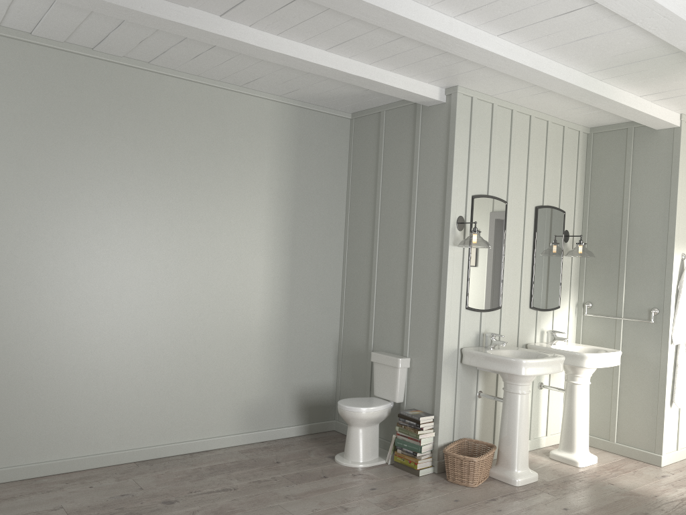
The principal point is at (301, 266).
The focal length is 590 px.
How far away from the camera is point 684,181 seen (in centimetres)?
474

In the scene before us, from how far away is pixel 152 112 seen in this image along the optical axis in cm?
414

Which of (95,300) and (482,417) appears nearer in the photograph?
(95,300)

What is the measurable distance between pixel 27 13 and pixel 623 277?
15.7 feet

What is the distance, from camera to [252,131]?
4.62 meters

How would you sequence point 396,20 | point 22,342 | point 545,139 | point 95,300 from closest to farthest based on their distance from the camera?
point 396,20
point 22,342
point 95,300
point 545,139

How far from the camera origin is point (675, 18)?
2738 millimetres

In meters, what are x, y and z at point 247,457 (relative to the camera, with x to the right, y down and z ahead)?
(-0.40, 1.41, 4.38)

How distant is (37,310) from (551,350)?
12.3 ft

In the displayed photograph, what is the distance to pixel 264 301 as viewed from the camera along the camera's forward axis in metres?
4.74

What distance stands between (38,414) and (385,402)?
2.43 metres

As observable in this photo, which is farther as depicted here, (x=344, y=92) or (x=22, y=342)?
(x=344, y=92)

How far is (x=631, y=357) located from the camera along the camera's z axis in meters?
4.89

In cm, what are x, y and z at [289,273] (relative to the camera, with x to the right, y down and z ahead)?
(-10, 6, 487)

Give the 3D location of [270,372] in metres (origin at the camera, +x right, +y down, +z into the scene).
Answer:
(-0.25, 0.86, 4.80)

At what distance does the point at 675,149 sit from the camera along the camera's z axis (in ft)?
15.3

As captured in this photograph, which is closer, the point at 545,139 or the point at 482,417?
the point at 482,417

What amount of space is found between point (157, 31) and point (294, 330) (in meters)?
2.51

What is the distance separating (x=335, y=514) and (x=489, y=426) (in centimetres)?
171

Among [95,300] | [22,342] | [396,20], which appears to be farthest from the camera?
[95,300]

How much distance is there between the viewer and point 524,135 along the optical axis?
15.5 feet

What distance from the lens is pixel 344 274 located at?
519 centimetres

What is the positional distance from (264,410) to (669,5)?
12.2 ft
